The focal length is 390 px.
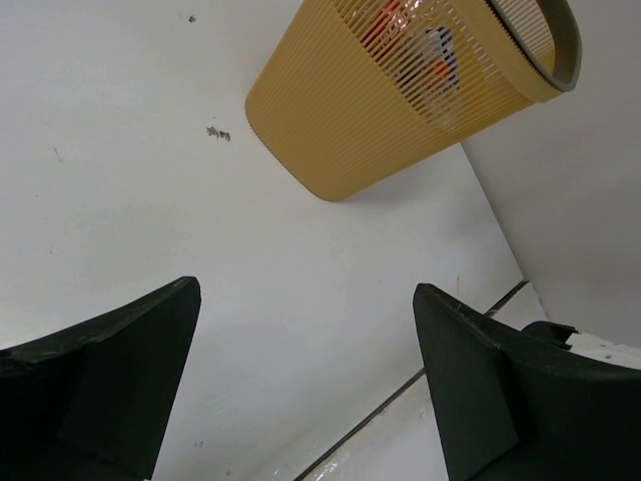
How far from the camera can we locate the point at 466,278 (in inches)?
27.07

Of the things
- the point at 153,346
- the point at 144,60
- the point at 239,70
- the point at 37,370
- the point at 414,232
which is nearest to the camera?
the point at 37,370

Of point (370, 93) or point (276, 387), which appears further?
point (276, 387)

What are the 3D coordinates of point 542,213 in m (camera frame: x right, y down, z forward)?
(0.433, -0.059, 0.762)

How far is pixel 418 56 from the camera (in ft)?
1.097

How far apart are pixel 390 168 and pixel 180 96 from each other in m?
0.259

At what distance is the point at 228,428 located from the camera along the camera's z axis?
374 millimetres

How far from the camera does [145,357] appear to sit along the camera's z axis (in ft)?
0.347

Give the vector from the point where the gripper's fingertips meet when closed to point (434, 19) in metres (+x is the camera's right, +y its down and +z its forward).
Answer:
(0.095, -0.193, 0.157)

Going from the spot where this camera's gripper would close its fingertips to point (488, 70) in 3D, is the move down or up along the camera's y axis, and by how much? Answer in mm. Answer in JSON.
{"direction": "up", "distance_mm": 158}

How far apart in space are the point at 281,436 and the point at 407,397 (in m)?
0.190

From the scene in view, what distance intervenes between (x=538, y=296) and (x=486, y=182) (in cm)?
25.8

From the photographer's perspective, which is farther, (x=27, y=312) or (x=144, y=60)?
(x=144, y=60)

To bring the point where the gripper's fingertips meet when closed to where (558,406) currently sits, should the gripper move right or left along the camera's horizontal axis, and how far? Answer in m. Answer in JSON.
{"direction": "right", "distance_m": 0.042}

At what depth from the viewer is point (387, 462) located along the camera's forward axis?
1.520ft

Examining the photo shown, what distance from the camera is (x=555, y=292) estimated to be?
2.558 ft

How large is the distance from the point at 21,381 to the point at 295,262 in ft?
1.378

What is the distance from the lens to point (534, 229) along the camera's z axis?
0.780m

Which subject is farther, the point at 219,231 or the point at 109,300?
the point at 219,231

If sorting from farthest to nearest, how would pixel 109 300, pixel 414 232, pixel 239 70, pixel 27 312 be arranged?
pixel 414 232
pixel 239 70
pixel 109 300
pixel 27 312

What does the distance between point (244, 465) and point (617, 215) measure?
71.2 cm

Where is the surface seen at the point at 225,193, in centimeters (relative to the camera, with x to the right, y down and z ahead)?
(-10.9, -5.8, 45.4)

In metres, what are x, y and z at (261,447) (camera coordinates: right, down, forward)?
(-0.058, 0.201, 0.386)

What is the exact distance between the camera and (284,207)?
1.637 feet

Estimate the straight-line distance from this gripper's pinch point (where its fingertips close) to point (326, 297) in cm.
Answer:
34.7

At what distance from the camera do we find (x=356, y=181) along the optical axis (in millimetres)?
490

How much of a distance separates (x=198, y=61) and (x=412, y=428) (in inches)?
21.15
